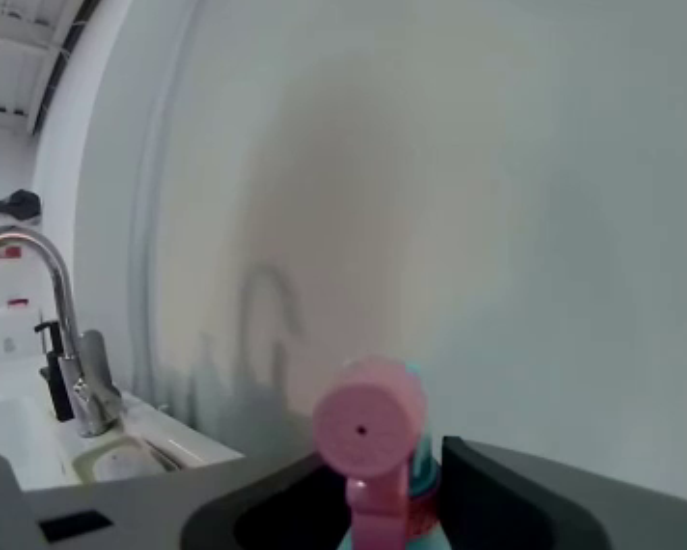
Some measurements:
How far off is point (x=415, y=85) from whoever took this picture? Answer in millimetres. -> 300 mm.
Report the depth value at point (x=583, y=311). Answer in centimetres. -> 20.5 cm.
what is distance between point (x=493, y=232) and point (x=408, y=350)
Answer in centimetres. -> 15.0 cm.
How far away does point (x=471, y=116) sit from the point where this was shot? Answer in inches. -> 10.4 in.
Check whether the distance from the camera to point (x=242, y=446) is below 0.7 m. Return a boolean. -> True
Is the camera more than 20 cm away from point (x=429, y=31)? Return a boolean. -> True
